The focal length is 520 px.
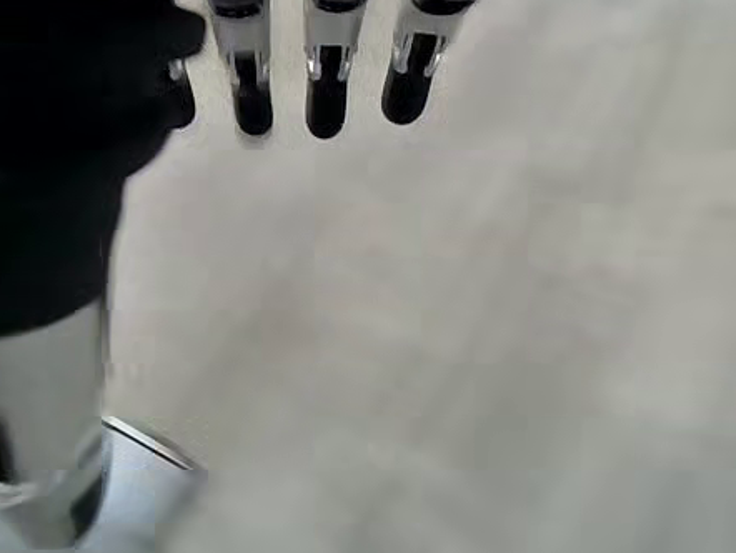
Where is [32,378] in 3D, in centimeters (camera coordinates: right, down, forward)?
(-7.0, 2.2, 10.3)

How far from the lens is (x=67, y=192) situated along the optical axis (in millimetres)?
64

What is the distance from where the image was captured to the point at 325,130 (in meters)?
0.172

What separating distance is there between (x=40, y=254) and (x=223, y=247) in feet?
2.592

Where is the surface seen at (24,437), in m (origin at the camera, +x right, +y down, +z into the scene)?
(-0.080, 0.038, 0.114)

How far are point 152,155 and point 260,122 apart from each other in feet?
0.323

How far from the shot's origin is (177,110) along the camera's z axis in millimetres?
68

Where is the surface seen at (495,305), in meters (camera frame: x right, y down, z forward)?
(0.160, 0.036, 0.707)

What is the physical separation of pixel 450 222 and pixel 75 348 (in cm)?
70.1

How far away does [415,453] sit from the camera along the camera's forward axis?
661mm

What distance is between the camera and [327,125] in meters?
0.171

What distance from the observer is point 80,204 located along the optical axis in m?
0.069

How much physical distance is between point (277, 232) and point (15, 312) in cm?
75.8

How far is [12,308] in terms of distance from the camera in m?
0.088

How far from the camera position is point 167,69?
2.43 inches

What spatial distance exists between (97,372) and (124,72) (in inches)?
3.35

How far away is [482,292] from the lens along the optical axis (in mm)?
720
